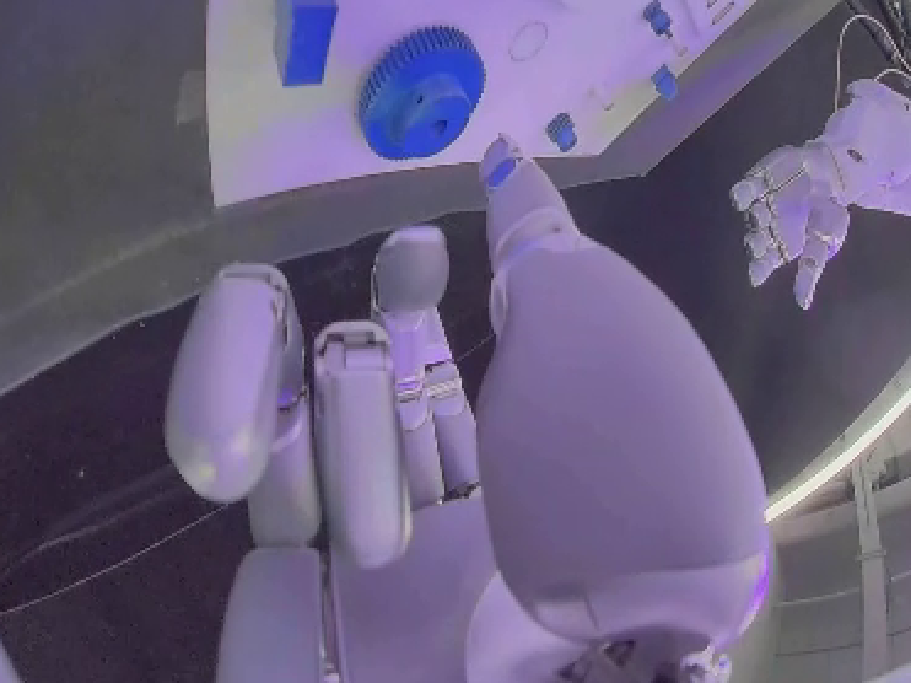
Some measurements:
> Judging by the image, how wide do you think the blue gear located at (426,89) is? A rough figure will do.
approx. 0.06 metres
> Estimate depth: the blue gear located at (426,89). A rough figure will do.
approx. 0.12 metres
